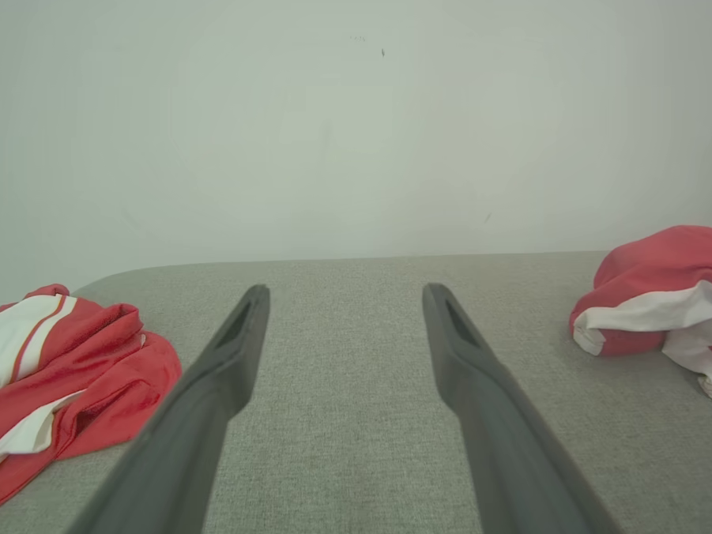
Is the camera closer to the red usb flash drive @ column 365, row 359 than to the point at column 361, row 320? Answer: no red usb flash drive visible
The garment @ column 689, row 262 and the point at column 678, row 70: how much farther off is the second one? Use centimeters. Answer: 32.7 centimeters
